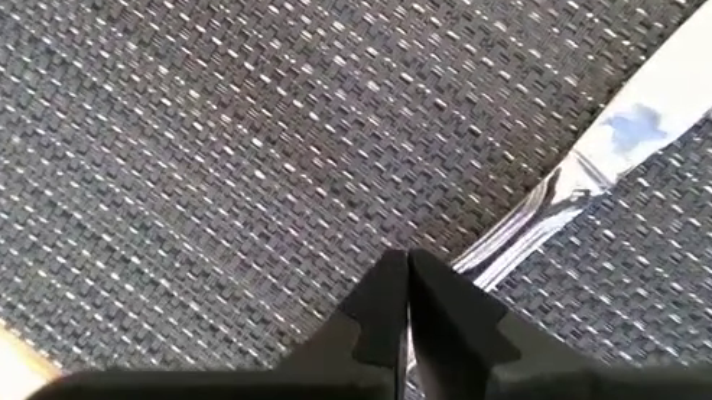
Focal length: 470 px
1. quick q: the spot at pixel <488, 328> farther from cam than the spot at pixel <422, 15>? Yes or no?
No.
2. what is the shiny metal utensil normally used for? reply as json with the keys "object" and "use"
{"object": "knife", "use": "cutting or spreading food"}
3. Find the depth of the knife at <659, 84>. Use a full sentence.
Along the camera's viewing axis, the knife at <659, 84> is 0.106 m out.
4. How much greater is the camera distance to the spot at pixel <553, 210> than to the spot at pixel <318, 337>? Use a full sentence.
How much farther the spot at pixel <553, 210> is than the spot at pixel <318, 337> from the camera: 0.049 m.
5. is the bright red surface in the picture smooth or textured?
the surface isn't bright red, it's dark grey with a woven texture.
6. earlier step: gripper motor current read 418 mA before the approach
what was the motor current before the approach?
418 mA
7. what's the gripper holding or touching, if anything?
looks like the knife's handle, but can't tell if it's gripped
